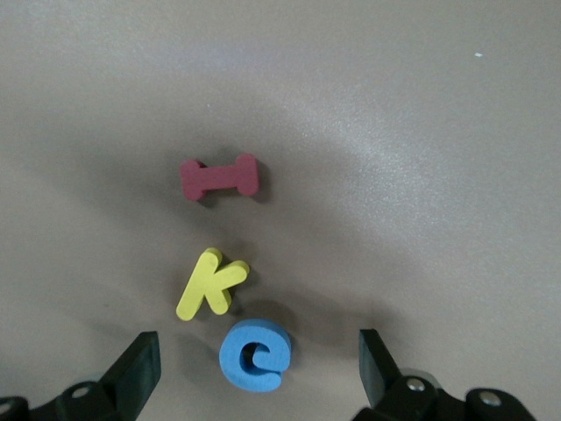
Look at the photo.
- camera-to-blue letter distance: 14 cm
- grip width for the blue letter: 3 cm
